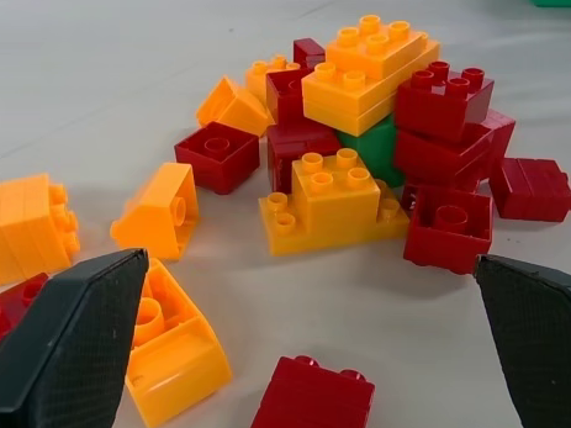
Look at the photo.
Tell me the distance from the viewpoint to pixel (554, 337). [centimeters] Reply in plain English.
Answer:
The camera is separated from pixel (554, 337) by 7.5 centimeters.
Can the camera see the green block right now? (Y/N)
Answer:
Y
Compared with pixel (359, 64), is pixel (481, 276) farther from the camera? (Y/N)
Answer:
N
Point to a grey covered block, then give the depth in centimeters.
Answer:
I can't answer that: there isn't a grey covered block in the photo.
